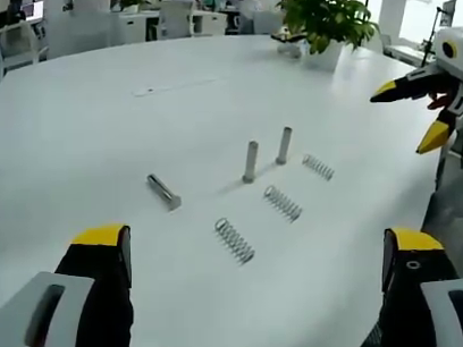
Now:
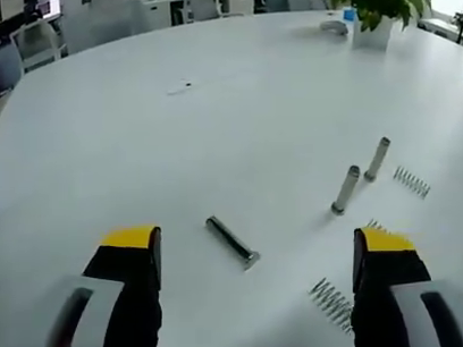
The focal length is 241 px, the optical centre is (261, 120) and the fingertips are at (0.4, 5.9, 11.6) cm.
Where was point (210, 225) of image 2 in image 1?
[150, 180]
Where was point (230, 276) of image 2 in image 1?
[159, 213]
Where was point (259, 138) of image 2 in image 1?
[199, 131]
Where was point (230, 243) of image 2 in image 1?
[162, 192]
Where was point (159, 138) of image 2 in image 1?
[124, 126]
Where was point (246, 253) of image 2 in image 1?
[171, 199]
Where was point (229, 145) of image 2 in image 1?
[176, 134]
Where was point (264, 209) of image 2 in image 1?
[191, 174]
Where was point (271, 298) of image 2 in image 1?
[185, 231]
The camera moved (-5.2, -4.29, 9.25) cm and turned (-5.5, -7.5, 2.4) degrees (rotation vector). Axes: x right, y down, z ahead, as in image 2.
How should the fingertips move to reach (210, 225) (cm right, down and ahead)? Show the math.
In image 1: (150, 180)
Lens distortion: large, but it has little effect on this depth
Without the rotation = (150, 180) rotated by (5.5, 7.5, -2.4) degrees = (190, 157)
Disparity in y = 157 − 225 = -68 px
Pixels from centre = 157 − 120 = 37 px
Depth = (focal length × move down − pixels from centre × move ahead) / disparity = (241 × (-4.29) − 37 × 9.25) / (-68) = (-1033.89 − 342.25) / (-68) = -1376.14 / (-68) = 20.2 cm
Right of the camera ≈ -4.7 cm
Down from the camera ≈ 9.5 cm
Offset = (right, down, depth) − fingertips = (-4.7, 9.5, 20.2) − (0.4, 5.9, 11.6) = (-5.1, 3.6, 8.6) cm
Is that point where the fingertips would close? no
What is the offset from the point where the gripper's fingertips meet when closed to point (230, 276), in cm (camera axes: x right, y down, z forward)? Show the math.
In image 1: (159, 213)
Lens distortion: too large to triangulate
Depth ≈ 16.6 cm
Right of the camera ≈ -2.5 cm
Down from the camera ≈ 12.8 cm
Offset = (right, down, depth) − fingertips = (-2.5, 12.8, 16.6) − (0.4, 5.9, 11.6) = (-2.9, 6.9, 5.0) cm
Is that point where the fingertips would close? no
